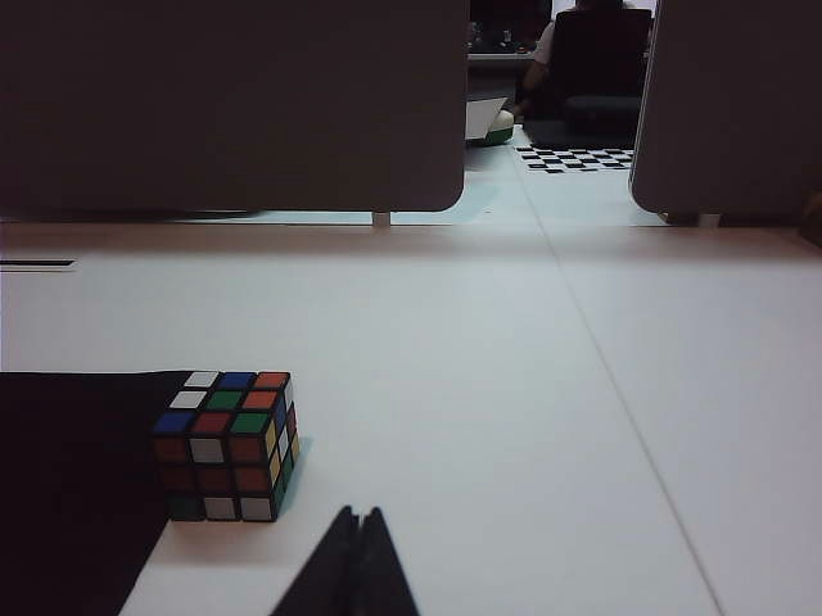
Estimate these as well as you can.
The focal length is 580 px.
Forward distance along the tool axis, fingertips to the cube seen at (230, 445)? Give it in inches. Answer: 5.7 inches more.
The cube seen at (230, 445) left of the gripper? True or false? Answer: True
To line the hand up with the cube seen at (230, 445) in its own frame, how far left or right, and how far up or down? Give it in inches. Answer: The gripper should go 3.4 inches left and 5.0 inches down.
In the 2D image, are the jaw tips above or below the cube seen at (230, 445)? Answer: In the 2D image, the jaw tips are below the cube seen at (230, 445).
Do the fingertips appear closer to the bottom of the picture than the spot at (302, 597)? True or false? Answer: False.
